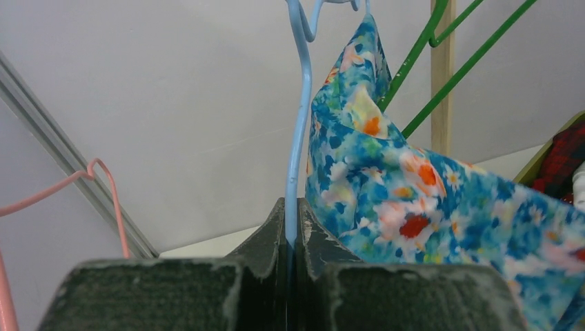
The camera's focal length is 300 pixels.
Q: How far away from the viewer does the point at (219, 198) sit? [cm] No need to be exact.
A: 68 centimetres
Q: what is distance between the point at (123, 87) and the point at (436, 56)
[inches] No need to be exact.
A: 20 inches
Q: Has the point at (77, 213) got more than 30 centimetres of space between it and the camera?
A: yes
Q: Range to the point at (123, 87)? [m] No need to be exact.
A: 0.53 metres
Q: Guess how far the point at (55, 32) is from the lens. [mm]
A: 469 millimetres
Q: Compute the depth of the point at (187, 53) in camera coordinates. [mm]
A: 515 millimetres
